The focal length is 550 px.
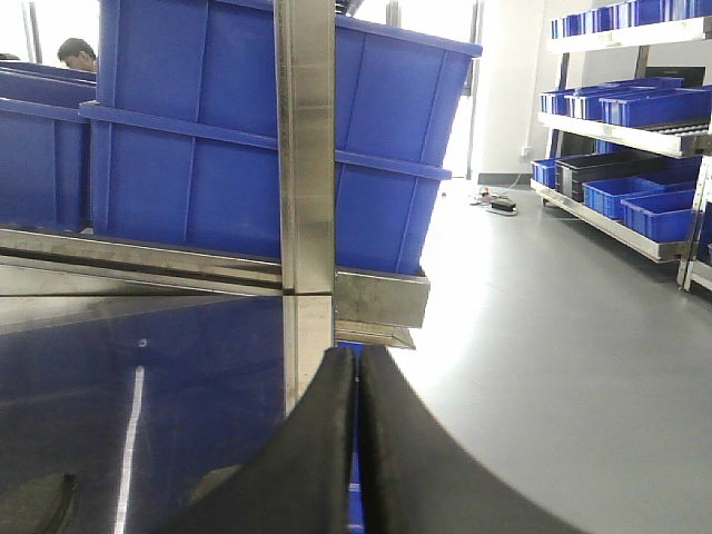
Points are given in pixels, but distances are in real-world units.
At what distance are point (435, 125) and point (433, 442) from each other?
0.677 meters

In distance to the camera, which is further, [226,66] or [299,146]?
[226,66]

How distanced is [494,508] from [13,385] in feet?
1.673

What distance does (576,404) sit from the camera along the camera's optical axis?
203.3cm

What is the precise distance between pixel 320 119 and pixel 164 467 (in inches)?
15.20

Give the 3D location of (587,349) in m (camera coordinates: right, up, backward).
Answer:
(1.014, -0.440, -2.418)

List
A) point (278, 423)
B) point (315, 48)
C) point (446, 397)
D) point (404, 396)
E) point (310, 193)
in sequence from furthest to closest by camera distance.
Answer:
point (446, 397) > point (310, 193) > point (315, 48) > point (278, 423) > point (404, 396)

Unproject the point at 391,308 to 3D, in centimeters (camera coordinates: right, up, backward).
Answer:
(4.8, -8.0, -74.2)

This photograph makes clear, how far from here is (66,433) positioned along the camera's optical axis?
1.319ft

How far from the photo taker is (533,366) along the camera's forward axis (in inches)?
89.95

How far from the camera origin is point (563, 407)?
79.15 inches

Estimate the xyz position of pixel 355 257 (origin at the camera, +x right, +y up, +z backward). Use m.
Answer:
(-0.001, -0.011, -0.761)

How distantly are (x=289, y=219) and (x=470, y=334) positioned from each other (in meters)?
2.046

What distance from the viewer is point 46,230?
0.685 meters

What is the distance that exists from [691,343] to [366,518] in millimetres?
2843

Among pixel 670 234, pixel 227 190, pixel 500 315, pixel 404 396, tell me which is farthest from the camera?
pixel 670 234

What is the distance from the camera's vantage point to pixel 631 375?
2226 mm

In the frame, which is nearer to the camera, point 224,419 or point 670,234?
point 224,419

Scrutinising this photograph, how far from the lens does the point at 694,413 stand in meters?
1.986

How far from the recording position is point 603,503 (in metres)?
1.566

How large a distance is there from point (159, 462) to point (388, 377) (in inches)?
12.92

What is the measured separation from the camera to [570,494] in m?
1.598

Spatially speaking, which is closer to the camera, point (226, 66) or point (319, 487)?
point (319, 487)
